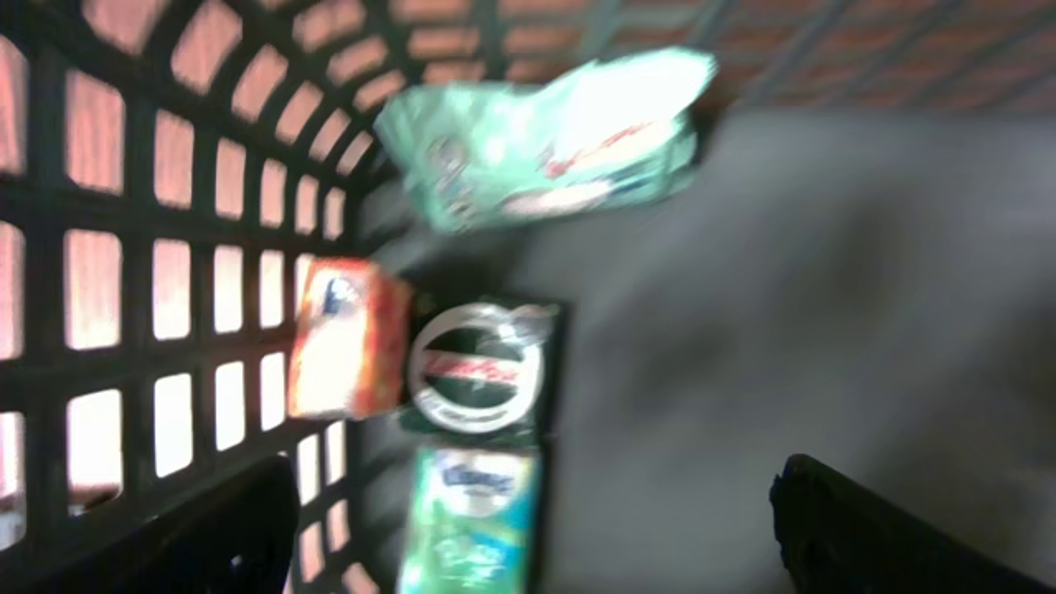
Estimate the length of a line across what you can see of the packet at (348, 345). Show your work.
Physical span ≈ 5.2 cm
Edges: (343, 414), (356, 259)
Apparent span = √((356 − 343)² + (414 − 259)²) = 156 px
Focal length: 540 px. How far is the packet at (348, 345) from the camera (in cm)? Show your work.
Distance = focal length × physical span ÷ apparent span = 540 × 5.2 ÷ 156 = 18.0 cm
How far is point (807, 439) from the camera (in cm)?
24.6
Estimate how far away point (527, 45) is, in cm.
18.4
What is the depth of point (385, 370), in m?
0.199
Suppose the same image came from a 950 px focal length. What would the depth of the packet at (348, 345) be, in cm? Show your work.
Distance = focal length × physical span ÷ apparent span = 950 × 5.2 ÷ 156 = 31.7 cm
